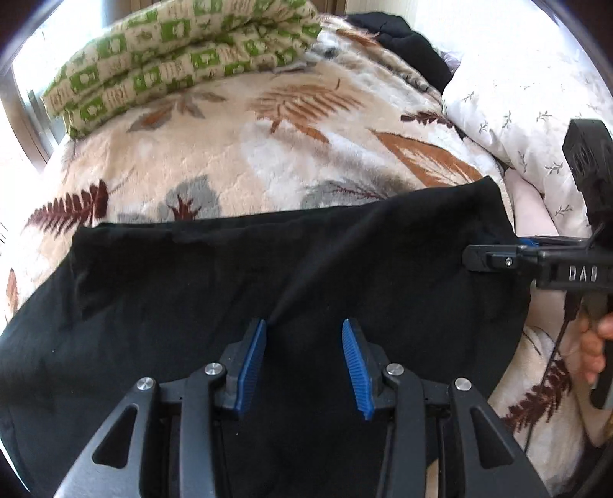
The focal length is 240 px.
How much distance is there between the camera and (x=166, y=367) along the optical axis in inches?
3.73

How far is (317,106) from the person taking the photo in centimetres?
23.1

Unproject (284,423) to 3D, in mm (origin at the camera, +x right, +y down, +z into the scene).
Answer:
(-9, 77, 94)

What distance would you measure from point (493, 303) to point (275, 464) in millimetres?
168

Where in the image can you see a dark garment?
[406,42]

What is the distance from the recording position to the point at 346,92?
0.256 metres

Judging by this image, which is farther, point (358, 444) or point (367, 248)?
point (367, 248)

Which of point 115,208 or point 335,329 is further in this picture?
point 115,208

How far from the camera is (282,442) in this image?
0.090 metres

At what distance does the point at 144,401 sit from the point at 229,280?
7.6 cm

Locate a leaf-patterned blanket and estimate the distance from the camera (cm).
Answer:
(230, 153), 18.2 cm

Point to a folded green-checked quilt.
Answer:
[184, 65]

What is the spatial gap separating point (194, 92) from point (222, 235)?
11.05 inches

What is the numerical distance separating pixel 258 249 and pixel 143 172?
0.151m

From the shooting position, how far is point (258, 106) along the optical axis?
222 mm

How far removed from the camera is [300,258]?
0.420ft

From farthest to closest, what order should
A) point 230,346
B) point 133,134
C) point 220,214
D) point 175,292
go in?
point 133,134 → point 220,214 → point 175,292 → point 230,346

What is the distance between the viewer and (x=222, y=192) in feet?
0.533

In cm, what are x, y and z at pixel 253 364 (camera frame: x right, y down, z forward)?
(-1.9, 3.9, 8.3)

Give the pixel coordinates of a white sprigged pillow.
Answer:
(517, 96)

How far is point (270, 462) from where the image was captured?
0.084 m
